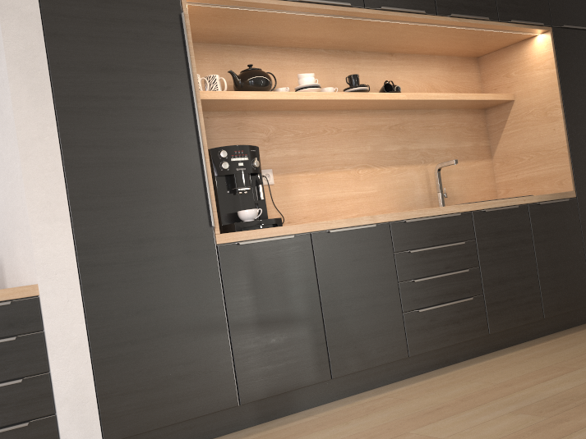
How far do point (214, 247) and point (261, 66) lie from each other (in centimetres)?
138

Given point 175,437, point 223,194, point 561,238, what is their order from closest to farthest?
point 175,437 < point 223,194 < point 561,238

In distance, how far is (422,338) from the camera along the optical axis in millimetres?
3706

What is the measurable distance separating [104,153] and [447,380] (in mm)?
1925

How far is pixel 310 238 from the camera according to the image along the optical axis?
3373 mm

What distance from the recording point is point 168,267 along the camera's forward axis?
2.95m

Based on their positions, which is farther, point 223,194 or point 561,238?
point 561,238

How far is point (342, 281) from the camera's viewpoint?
3.45m

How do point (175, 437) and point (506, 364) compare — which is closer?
point (175, 437)

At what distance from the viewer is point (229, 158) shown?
3.31 meters

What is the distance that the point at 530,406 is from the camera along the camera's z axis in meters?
2.81

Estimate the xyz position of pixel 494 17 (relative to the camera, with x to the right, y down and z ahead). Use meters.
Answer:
(1.19, -1.19, 4.33)

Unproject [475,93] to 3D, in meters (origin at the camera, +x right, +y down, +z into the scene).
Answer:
(1.26, -0.87, 5.07)

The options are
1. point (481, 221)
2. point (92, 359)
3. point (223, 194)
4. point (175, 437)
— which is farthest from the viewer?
point (481, 221)

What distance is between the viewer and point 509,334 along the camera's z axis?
13.7ft

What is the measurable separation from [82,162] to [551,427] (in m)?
1.96

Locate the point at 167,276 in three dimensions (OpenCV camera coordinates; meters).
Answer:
(-0.51, 0.23, 2.94)

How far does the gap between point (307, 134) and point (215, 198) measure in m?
1.07

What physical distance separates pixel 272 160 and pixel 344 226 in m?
0.73

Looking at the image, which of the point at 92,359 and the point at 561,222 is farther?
the point at 561,222

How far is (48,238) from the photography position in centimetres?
269

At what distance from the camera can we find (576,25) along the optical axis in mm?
4809

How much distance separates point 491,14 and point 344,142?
1135 millimetres
